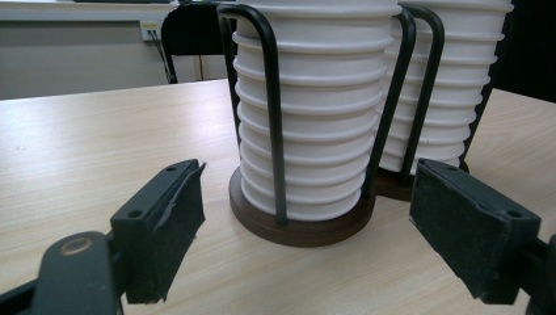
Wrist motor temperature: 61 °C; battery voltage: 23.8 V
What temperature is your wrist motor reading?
My wrist motor is reading 61 °C.

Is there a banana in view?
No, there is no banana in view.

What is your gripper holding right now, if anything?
My gripper isn't holding anything; its jaws are open.

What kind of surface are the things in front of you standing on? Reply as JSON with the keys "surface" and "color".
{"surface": "table", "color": "light wood"}

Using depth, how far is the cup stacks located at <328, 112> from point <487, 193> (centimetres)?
Close to 8.1 cm.

